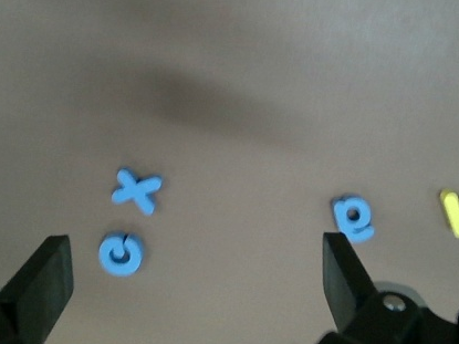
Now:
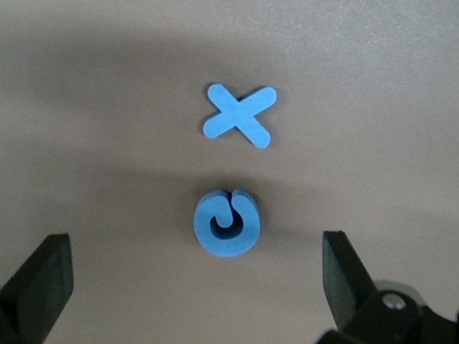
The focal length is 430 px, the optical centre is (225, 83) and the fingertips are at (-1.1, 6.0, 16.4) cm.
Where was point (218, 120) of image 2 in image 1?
[121, 192]
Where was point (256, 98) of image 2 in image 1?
[147, 183]
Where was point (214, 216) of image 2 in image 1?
[113, 248]
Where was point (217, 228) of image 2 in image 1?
[113, 256]
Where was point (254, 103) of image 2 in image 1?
[146, 185]
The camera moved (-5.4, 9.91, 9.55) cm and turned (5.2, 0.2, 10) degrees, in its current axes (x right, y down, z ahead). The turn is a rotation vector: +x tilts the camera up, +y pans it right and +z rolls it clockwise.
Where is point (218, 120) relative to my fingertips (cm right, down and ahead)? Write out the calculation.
Match in image 1: (121, 192)
Lens distortion: small
With the camera's turn undone = (121, 192) rotated by (-5.2, -0.2, -10) degrees = (141, 252)
Disparity in y = 252 - 120 = 132 px
Pixels from centre = 252 - 83 = 169 px
Depth = (focal length * move down - pixels from centre * move ahead) / disparity = (430 * 9.91 - 169 * 9.55) / 132 = (4261.3 - 1613.95) / 132 = 2647.35 / 132 = 20.1 cm
Right of the camera = (x - centre x) * depth / focal length = (218 - 225) * 20.1 / 430 = -0.3 cm
Down from the camera = (y - centre y) * depth / focal length = (120 - 83) * 20.1 / 430 = 1.7 cm
From the fingertips = (right, down, depth) - fingertips = (-0.3, 1.7, 20.1) - (-1.1, 6.0, 16.4) = (0.8, -4.3, 3.7) cm
Would closing now pinch that exact spot? no
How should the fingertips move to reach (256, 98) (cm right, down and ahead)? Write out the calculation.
Match in image 1: (147, 183)
Lens distortion: small
With the camera's turn undone = (147, 183) rotated by (-5.2, -0.2, -10) degrees = (166, 238)
Disparity in y = 238 - 98 = 140 px
Pixels from centre = 238 - 83 = 155 px
Depth = (focal length * move down - pixels from centre * move ahead) / disparity = (430 * 9.91 - 155 * 9.55) / 140 = (4261.3 - 1480.25) / 140 = 2781.05 / 140 = 19.9 cm
Right of the camera = (x - centre x) * depth / focal length = (256 - 225) * 19.9 / 430 = 1.4 cm
Down from the camera = (y - centre y) * depth / focal length = (98 - 83) * 19.9 / 430 = 0.7 cm
From the fingertips = (right, down, depth) - fingertips = (1.4, 0.7, 19.9) - (-1.1, 6.0, 16.4) = (2.5, -5.3, 3.5) cm
Would closing now pinch that exact spot? no
